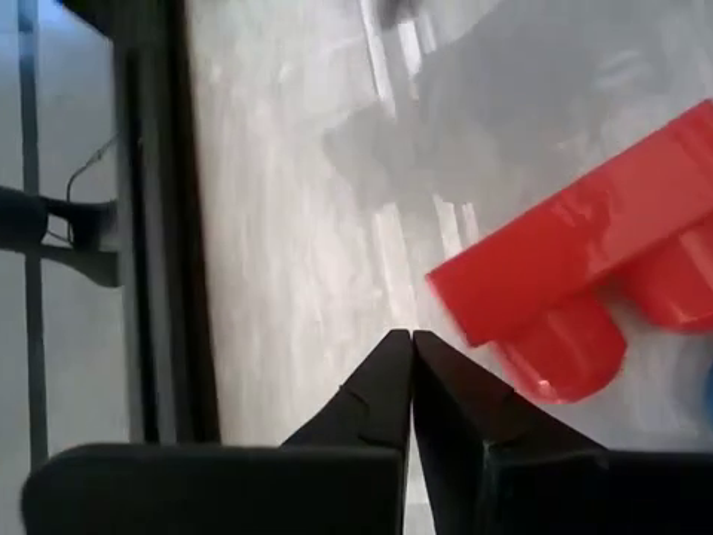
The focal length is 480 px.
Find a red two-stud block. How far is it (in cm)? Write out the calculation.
Position in the image: (646, 228)
Opposite edges: (572, 184), (660, 326)
Size in pixels = sqrt((660 - 572)^2 + (326 - 184)^2) = 167 px
Actual size: about 3.7 cm
Depth = focal length * actual size / size in pixels = 480 * 3.7 / 167 = 10.6 cm
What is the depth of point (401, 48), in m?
0.148
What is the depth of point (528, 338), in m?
0.107
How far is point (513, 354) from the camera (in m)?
0.110
